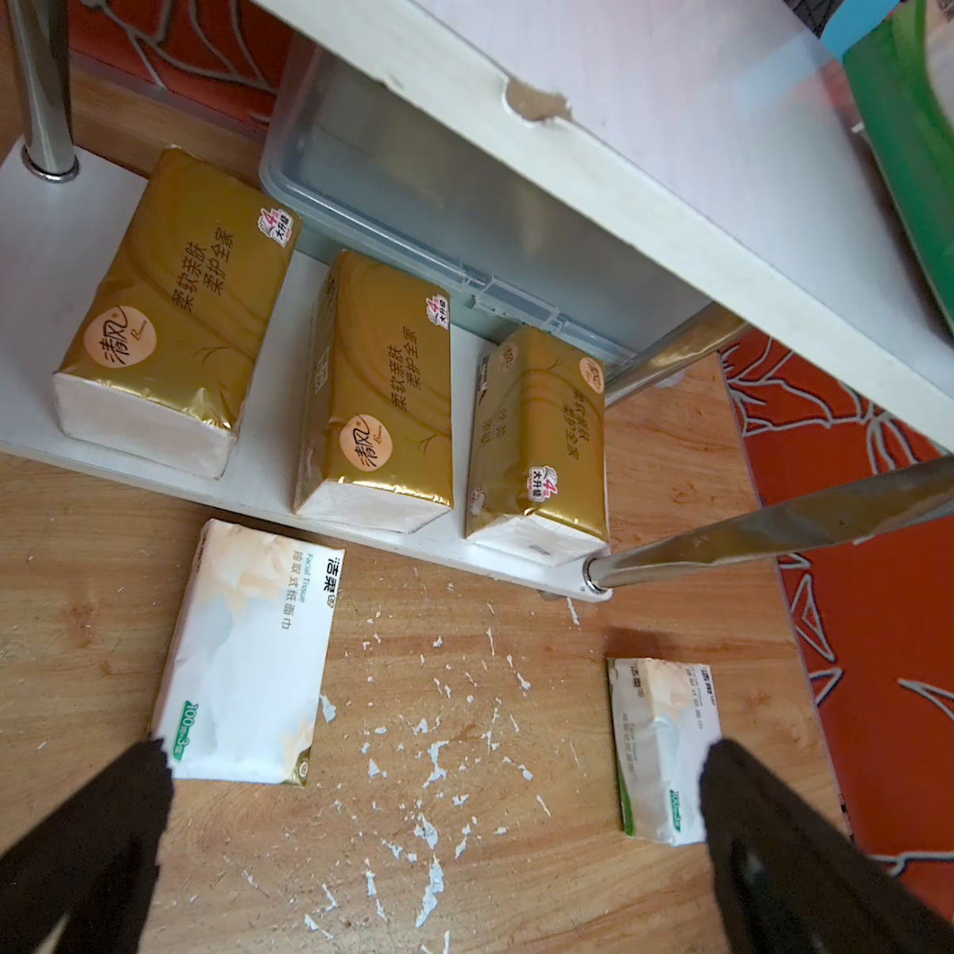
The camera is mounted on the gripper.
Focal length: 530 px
### What's the horizontal offset of the white tray located at (24, 266) from the tool tip in this view? Roughly is fine.
left 24 cm

### In the image, to point at the white tray located at (24, 266), up or down for the end effector?
up

### Suppose you drive the end effector forward by 20 cm. Would you still come up short of the white tray located at (24, 266)? True or false?
true

